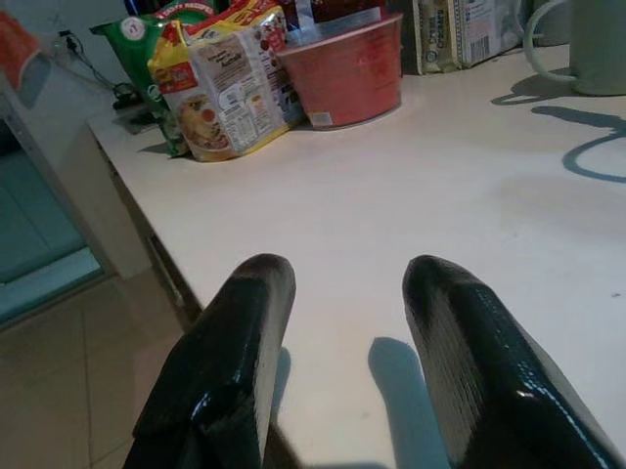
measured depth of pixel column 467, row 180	24 cm
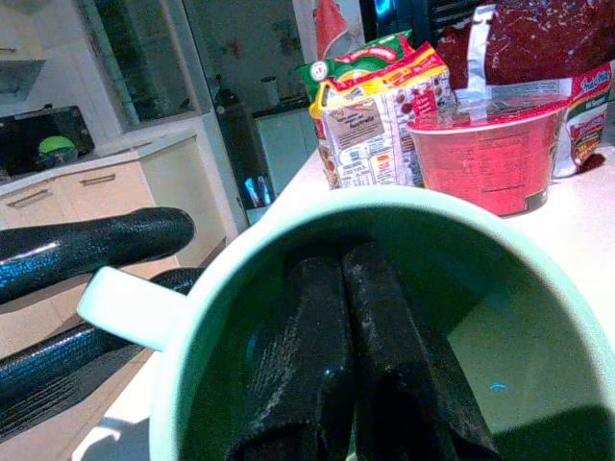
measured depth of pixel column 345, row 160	42 cm
